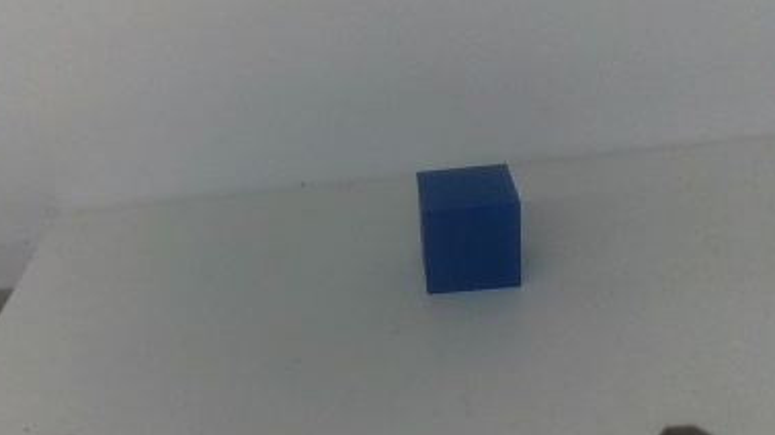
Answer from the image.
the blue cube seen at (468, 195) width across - 5 centimeters.
